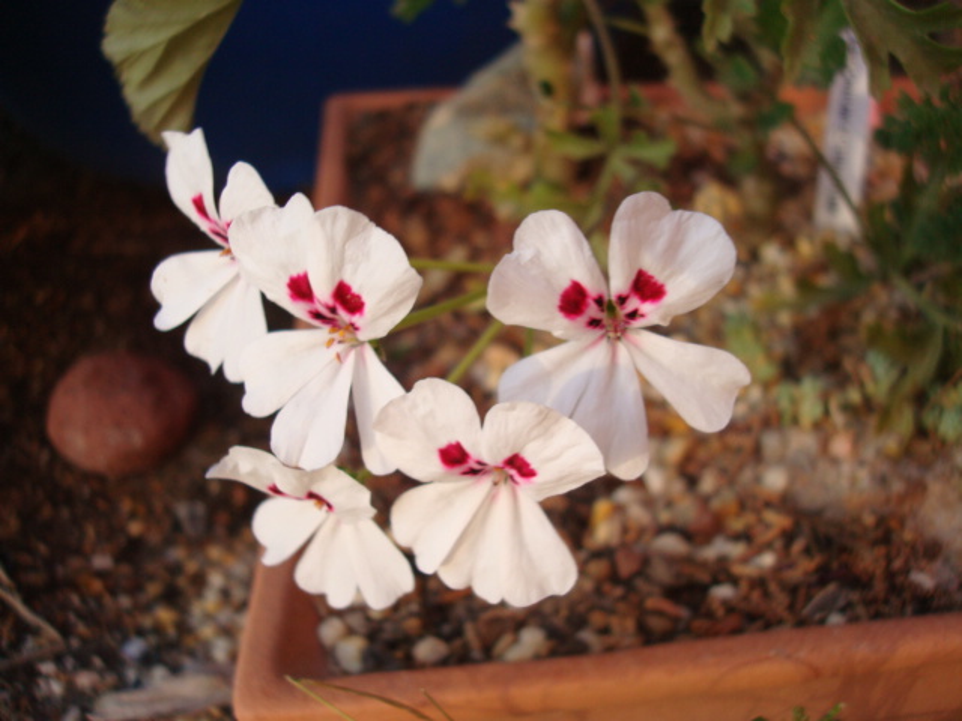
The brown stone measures 5.5 cm across.
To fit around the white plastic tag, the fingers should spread 1.6 cm.
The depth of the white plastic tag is 52.6 cm.
